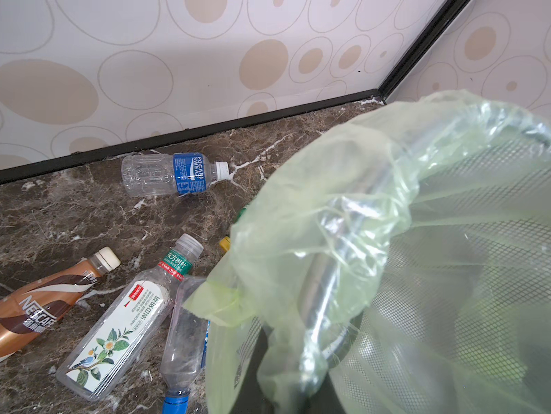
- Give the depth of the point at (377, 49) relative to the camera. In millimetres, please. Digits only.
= 546
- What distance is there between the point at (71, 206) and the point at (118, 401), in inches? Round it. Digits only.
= 11
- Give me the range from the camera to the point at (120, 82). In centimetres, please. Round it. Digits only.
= 37
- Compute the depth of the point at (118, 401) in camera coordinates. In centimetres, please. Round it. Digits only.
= 32
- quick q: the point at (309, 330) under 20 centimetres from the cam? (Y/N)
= Y
